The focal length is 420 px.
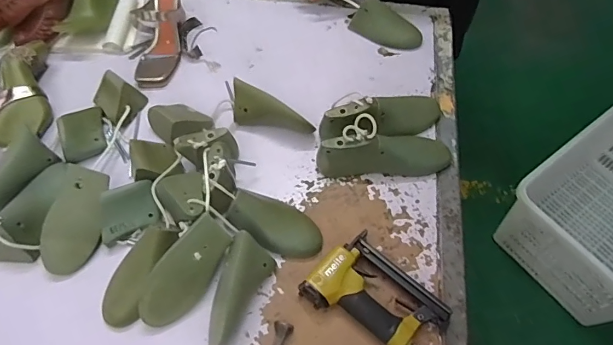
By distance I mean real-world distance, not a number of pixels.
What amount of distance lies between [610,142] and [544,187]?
0.984ft

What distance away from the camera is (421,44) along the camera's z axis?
0.944 meters

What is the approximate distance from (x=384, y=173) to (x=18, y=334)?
63.8 centimetres

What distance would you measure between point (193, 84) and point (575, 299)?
1.314 meters

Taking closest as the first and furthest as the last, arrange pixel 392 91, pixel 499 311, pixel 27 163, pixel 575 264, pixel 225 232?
pixel 225 232, pixel 27 163, pixel 392 91, pixel 575 264, pixel 499 311

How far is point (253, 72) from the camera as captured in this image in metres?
0.915

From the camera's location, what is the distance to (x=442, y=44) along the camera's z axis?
3.108 ft

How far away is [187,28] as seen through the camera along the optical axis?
3.156ft

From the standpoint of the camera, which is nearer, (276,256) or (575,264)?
(276,256)

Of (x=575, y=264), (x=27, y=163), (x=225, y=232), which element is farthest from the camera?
(x=575, y=264)

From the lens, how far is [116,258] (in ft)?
2.294

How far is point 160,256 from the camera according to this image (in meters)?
0.627

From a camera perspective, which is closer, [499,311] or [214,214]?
[214,214]

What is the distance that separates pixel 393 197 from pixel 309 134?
20.2cm

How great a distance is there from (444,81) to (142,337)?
0.741 meters

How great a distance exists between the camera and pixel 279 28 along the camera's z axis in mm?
965

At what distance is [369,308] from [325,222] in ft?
0.526

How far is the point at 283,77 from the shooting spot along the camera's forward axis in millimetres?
919

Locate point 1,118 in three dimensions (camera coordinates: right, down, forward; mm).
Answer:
(-559, -99, 776)

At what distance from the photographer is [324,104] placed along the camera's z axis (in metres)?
0.886

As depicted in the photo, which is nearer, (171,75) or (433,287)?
(433,287)

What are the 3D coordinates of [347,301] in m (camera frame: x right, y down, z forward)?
(0.061, 0.193, 0.634)

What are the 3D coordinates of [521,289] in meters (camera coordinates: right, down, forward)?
(0.727, 0.394, 1.417)
